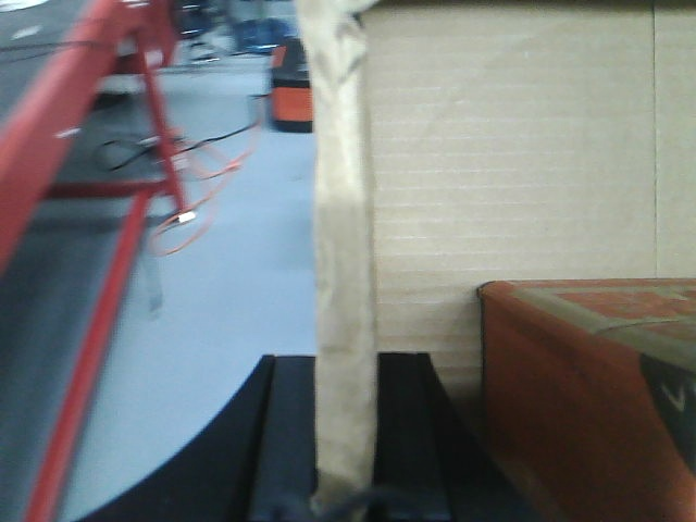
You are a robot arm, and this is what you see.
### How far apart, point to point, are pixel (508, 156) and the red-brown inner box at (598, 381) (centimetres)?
Roughly 12.5 cm.

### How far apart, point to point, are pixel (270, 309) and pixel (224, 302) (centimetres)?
Roughly 10.9 cm.

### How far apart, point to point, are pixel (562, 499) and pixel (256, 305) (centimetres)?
Roughly 107.4 cm.

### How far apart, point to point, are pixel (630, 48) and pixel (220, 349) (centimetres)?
Roughly 103.2 cm.

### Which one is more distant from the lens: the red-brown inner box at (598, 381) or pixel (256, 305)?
Pixel (256, 305).

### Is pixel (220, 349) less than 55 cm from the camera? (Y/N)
N.

